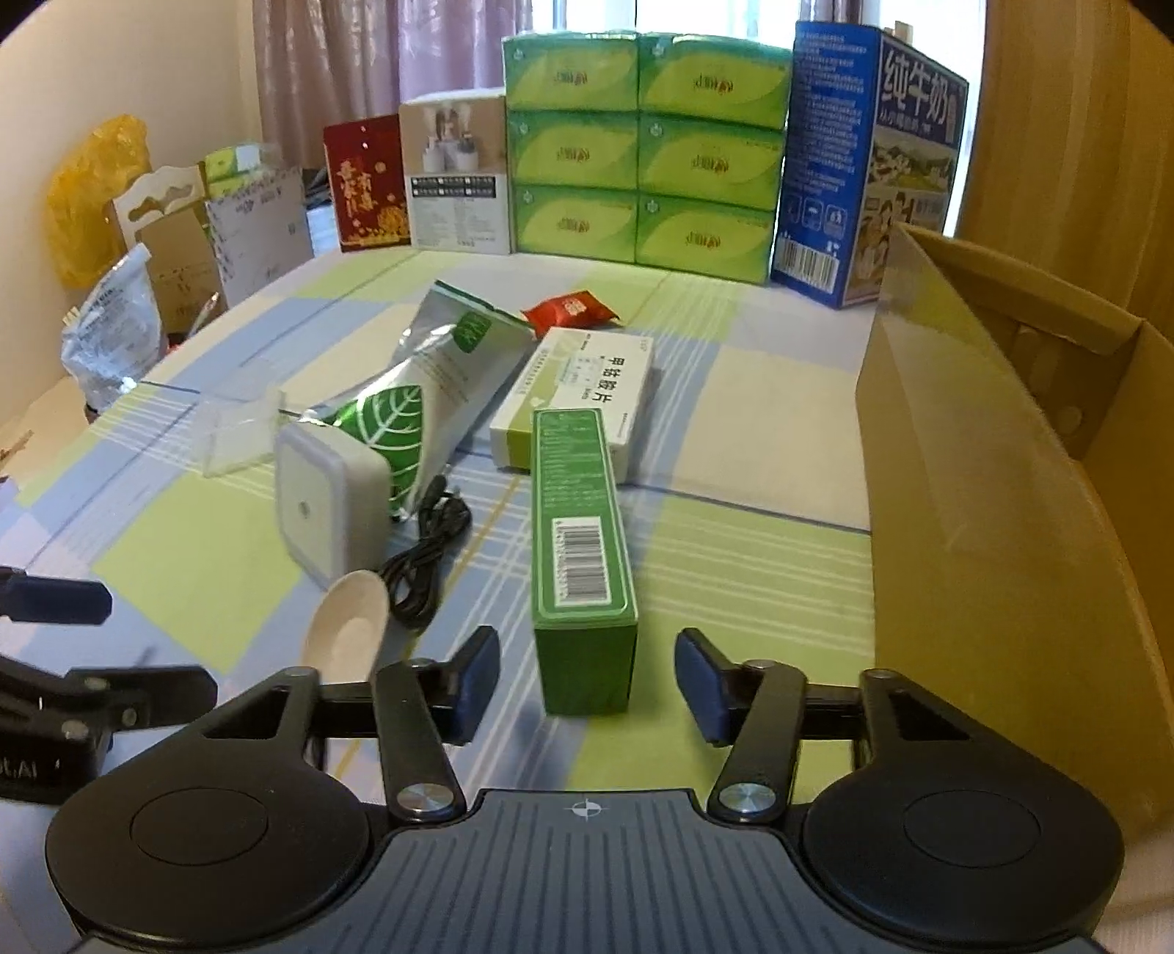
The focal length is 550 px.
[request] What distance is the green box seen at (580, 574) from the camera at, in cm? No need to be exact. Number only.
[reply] 17
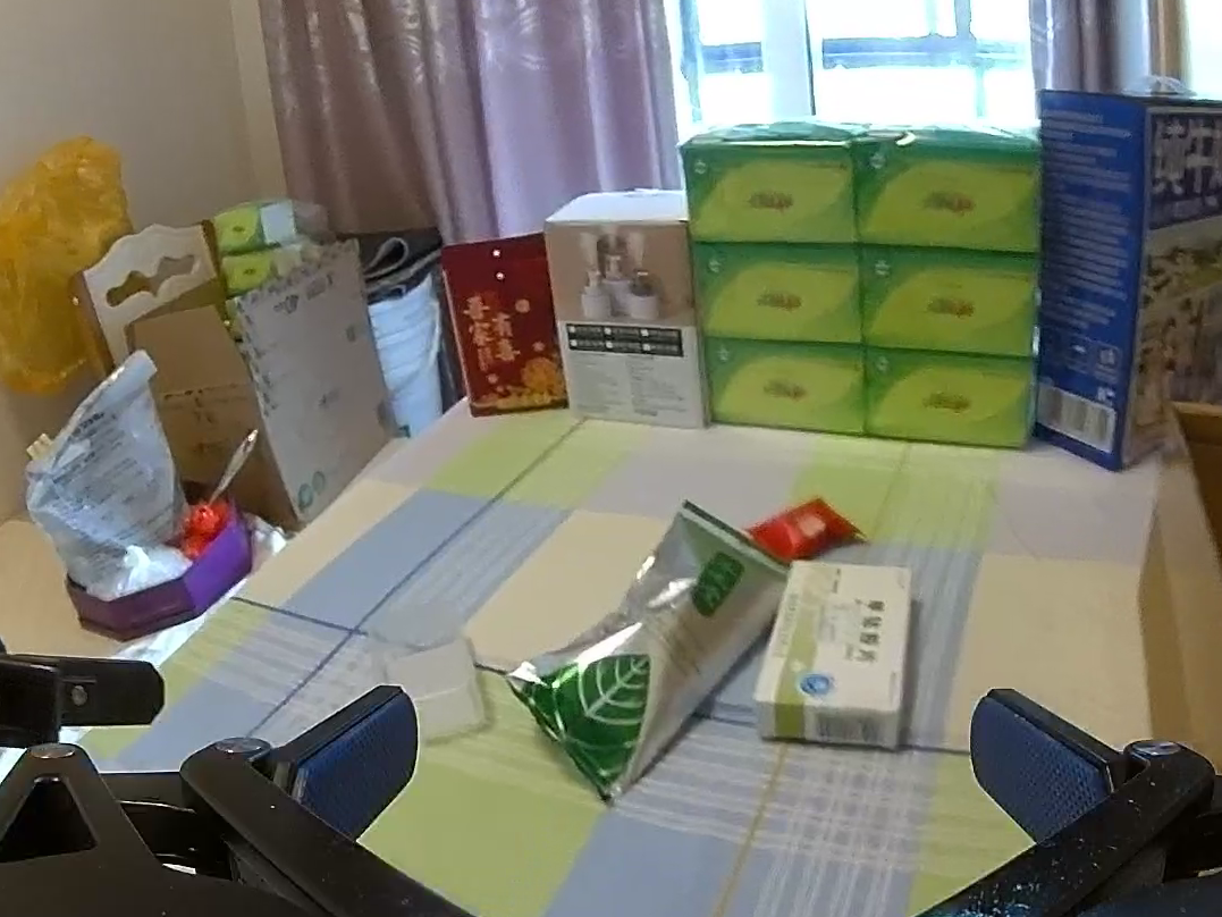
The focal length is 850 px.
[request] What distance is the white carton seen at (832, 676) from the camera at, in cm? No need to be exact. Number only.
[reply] 41
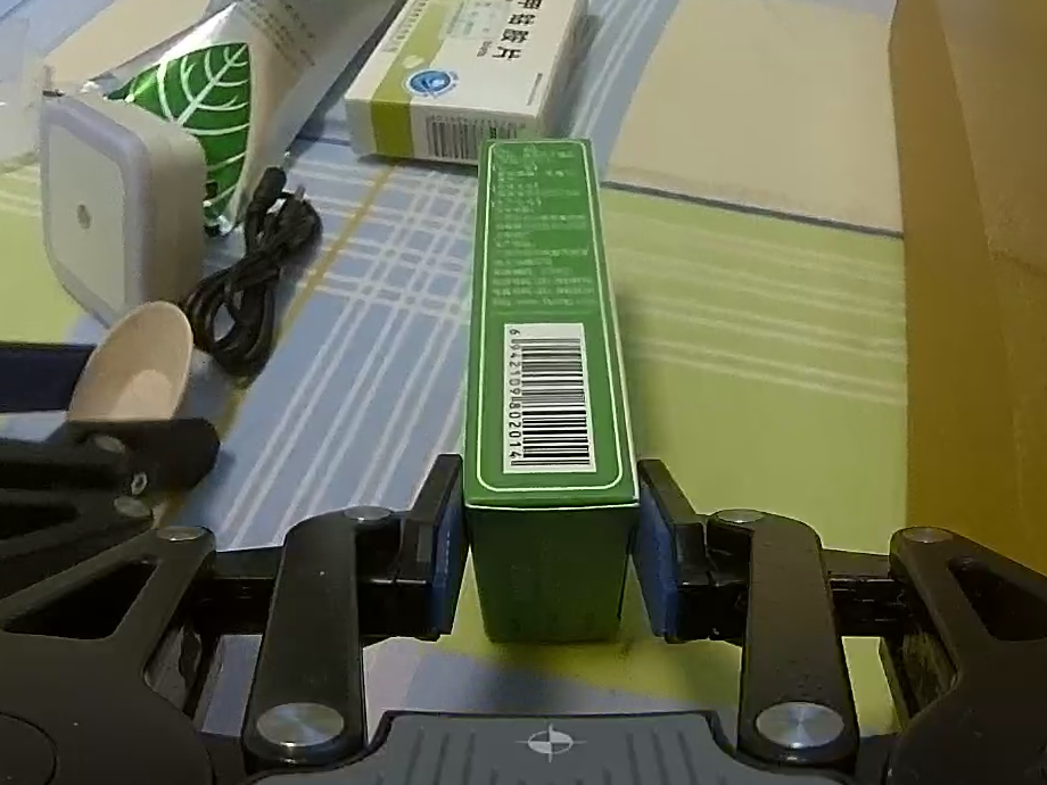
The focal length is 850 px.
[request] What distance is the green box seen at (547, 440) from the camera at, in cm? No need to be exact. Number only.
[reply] 13
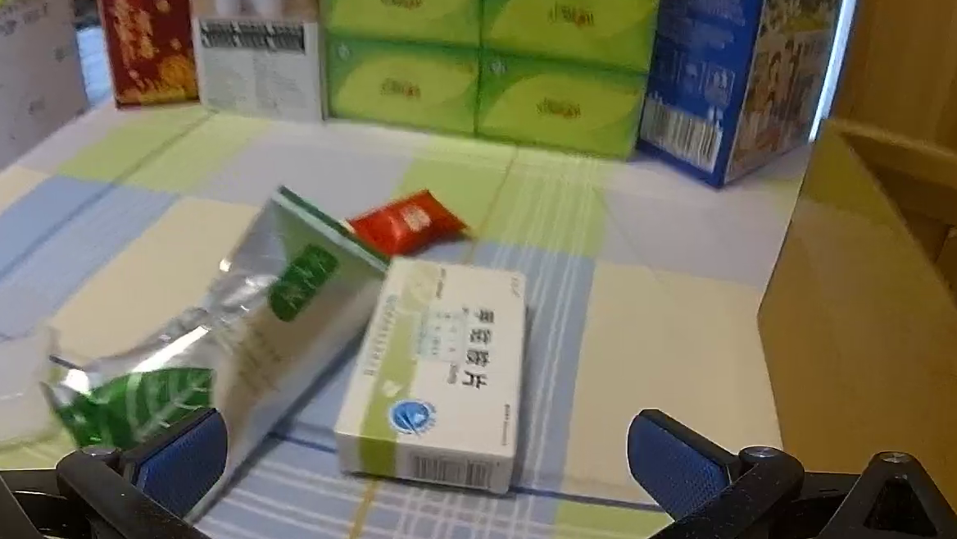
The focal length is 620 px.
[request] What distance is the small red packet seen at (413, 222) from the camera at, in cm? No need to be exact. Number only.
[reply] 37
